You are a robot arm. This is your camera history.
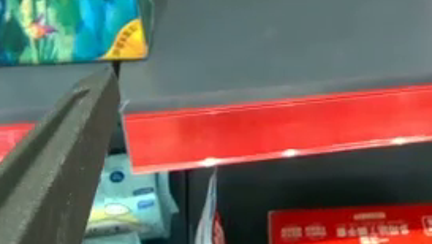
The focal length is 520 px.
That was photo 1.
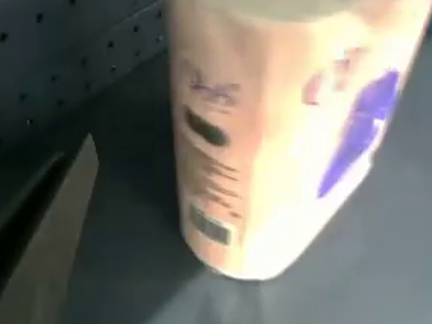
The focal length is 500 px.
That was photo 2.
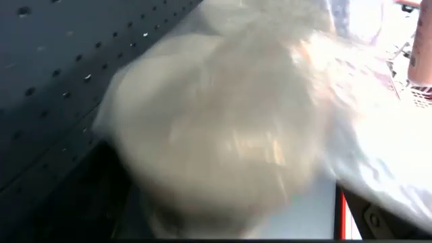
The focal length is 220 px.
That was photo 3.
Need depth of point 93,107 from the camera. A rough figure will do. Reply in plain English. Estimated at 0.25 m.
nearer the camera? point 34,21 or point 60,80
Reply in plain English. Should be point 34,21.
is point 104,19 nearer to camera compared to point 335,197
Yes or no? yes
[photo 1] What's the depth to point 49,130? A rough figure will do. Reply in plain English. 0.11 m, roughly.
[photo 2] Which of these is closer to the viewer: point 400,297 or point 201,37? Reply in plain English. Point 201,37 is closer to the camera.
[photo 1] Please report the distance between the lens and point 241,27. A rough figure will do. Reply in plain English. Somewhere near 0.40 m.
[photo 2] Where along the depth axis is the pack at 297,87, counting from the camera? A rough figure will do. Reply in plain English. I'd estimate 0.18 m.
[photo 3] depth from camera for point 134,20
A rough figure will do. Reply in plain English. Estimated at 0.26 m.
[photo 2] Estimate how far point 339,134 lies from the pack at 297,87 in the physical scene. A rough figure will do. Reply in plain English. I get 0.06 m.
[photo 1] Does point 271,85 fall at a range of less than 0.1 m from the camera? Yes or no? no
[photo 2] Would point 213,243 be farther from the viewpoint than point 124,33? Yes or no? no
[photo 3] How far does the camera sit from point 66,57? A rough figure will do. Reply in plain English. The camera is 0.20 m from point 66,57.
